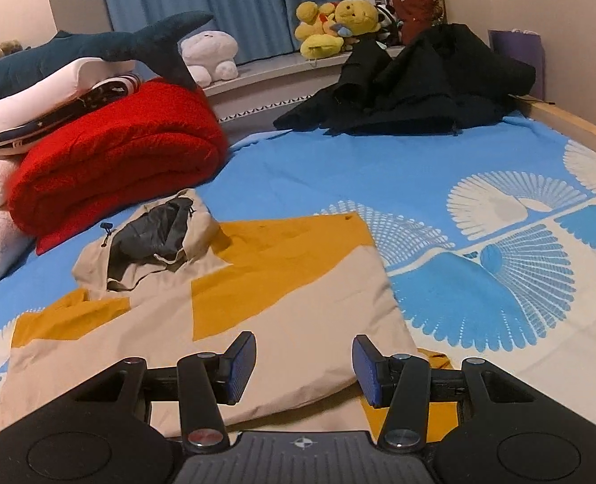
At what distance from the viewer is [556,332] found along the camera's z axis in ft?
0.854

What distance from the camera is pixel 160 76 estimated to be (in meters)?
0.796

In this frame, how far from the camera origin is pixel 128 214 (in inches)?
28.03

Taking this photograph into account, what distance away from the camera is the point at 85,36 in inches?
26.45

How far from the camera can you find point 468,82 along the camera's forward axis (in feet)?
2.229

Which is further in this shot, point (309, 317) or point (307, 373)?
point (309, 317)

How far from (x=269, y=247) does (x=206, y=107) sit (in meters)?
0.544

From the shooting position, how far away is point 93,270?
438 mm

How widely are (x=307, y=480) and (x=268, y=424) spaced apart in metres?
0.243

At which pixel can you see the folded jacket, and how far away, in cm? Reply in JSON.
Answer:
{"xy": [201, 316], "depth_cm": 36.0}

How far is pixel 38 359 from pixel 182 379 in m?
0.449

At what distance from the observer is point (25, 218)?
0.641 m

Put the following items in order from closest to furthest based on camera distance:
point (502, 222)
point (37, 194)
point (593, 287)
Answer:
1. point (593, 287)
2. point (502, 222)
3. point (37, 194)

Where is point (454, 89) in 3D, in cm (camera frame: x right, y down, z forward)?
(37.6, -37.9, 69.3)

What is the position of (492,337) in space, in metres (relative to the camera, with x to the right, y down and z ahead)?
(0.194, 0.092, 0.283)

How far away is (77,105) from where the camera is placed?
0.652m

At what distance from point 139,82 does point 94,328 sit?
26.34 inches

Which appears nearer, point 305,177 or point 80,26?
point 305,177
